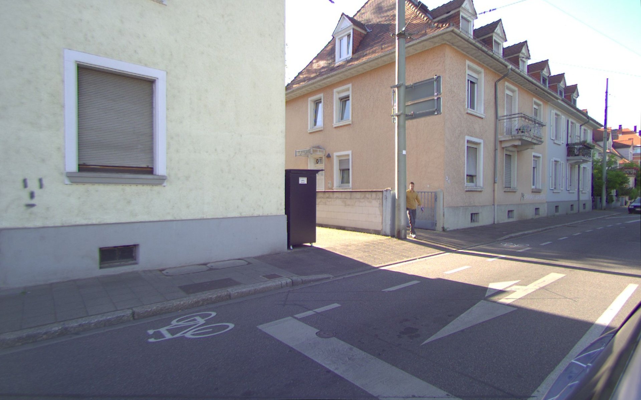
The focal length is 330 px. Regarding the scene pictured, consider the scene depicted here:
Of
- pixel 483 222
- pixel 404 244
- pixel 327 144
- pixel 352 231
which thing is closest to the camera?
pixel 404 244

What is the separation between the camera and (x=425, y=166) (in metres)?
13.7

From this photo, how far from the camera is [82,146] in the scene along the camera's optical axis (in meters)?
5.60

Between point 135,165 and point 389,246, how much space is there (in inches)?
252

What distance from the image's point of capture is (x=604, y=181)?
31.5 meters

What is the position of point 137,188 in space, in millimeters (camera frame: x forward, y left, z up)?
(6015, 3254, 128)

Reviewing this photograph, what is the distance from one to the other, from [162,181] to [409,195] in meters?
7.75

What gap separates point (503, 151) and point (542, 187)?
583 centimetres

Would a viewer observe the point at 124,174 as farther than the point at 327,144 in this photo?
No

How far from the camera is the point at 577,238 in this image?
37.4 feet

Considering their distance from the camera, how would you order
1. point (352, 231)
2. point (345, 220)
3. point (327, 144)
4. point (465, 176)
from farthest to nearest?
point (327, 144) > point (465, 176) > point (345, 220) > point (352, 231)

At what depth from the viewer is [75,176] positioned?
210 inches

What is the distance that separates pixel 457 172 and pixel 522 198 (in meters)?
7.35

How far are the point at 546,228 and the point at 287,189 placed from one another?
496 inches

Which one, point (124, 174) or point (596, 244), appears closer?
point (124, 174)

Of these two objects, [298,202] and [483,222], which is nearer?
[298,202]

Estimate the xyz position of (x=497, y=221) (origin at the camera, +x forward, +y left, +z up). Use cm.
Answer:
(1590, -872, -116)

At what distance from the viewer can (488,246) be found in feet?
31.9

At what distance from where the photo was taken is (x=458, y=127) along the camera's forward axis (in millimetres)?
13580

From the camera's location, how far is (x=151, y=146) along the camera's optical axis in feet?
20.7

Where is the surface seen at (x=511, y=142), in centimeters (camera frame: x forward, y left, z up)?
(1630, -962, 254)

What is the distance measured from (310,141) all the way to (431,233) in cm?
982

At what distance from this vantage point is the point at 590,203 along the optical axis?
1123 inches
